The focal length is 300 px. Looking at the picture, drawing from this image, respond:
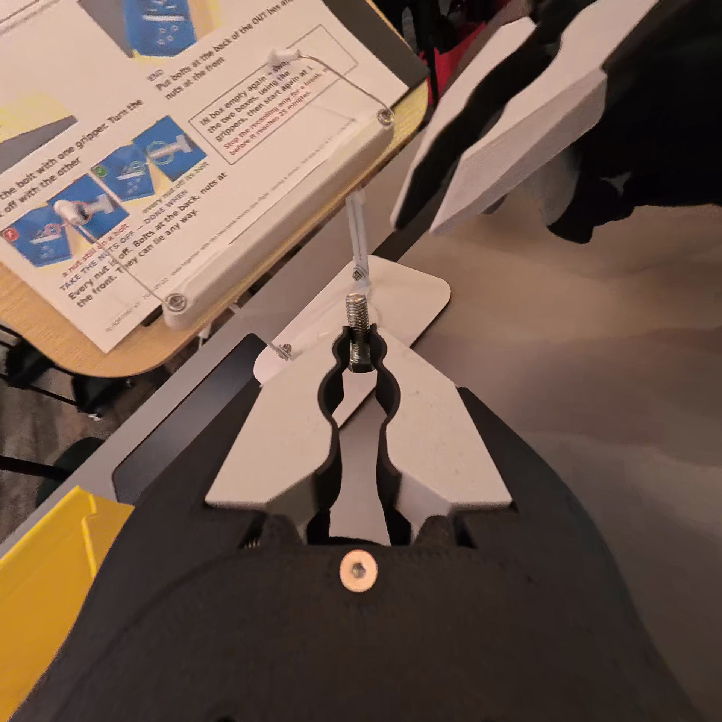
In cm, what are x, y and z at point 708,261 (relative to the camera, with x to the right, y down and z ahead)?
(29.2, -8.4, 25.5)

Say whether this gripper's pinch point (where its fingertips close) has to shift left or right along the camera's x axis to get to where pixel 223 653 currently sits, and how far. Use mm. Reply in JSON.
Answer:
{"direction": "left", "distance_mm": 18}

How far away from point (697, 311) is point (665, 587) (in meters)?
0.20

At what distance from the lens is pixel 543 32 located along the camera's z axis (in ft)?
0.42

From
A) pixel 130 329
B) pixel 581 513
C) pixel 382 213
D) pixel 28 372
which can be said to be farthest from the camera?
pixel 28 372

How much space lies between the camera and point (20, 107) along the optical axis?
183 mm

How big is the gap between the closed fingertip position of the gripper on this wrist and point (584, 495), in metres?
0.19

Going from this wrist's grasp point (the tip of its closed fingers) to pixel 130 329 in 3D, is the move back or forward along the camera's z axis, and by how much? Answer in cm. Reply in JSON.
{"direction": "forward", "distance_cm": 3.9}

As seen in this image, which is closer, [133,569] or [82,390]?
[133,569]

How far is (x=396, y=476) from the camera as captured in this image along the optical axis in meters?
0.07

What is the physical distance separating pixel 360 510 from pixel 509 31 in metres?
0.30

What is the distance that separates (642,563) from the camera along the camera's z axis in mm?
179

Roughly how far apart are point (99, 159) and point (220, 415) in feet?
0.72

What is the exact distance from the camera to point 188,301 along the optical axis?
0.599 feet

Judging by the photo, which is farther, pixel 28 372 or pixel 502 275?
pixel 28 372

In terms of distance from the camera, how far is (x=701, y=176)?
148 mm

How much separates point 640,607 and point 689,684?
1.22 inches

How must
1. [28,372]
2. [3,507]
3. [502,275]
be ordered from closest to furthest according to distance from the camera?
1. [502,275]
2. [28,372]
3. [3,507]

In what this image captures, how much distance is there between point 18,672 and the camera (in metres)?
0.27

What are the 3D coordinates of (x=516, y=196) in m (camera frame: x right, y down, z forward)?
(0.195, -0.207, 0.380)

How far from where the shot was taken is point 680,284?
0.25 m

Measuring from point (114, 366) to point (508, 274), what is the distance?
1.156 ft

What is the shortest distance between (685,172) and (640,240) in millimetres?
176

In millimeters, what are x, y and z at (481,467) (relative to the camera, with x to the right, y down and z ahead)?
(28, 25, 70)

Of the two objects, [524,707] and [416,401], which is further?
[416,401]

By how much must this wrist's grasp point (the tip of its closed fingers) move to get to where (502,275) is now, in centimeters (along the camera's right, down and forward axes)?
(15.2, -7.6, 17.3)

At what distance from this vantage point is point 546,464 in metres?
0.07
